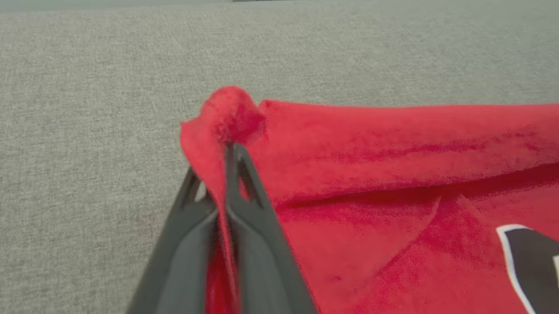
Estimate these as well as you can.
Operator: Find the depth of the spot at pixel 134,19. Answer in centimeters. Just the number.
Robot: 25.6
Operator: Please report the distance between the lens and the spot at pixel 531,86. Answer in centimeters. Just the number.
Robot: 28.0
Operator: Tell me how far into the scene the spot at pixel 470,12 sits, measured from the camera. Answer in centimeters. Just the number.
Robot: 36.6
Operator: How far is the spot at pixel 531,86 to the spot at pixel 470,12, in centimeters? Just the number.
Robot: 12.1
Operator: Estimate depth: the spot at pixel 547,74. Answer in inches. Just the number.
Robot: 11.6
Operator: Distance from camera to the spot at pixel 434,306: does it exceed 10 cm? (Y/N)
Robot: Y
